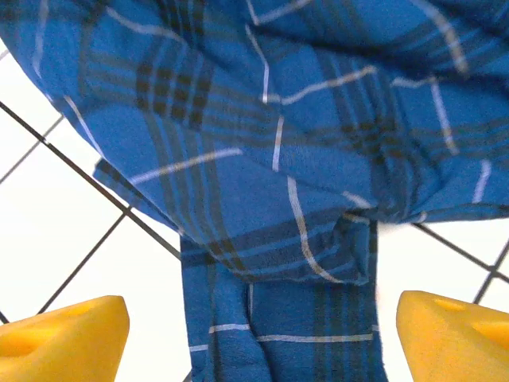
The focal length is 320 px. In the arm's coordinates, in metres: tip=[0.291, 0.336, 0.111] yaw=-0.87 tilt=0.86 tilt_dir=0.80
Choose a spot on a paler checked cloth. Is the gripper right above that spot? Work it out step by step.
Paler checked cloth: pixel (262, 146)
Going straight down, the gripper lands at: (279, 315)
Error right in the image ≈ -0.002 m
Error up in the image ≈ 0.083 m
Image right, in the arm's axes = (cos(yaw), sin(yaw)) = (cos(-0.87), sin(-0.87)) = (0.645, -0.764)
Image up, in the arm's axes = (-sin(yaw), cos(yaw)) = (0.764, 0.645)
Move = error right × image right + error up × image up = -0.002 × (0.645, -0.764) + 0.083 × (0.764, 0.645) = (0.062, 0.055) m
Goal = tip + move = (0.291, 0.336) + (0.062, 0.055) = (0.353, 0.391) m
Distance to move = √(0.062² + 0.055²) = 0.083 m
Lined up (within 0.02 m)? 0.083 ≥ 0.02, so no
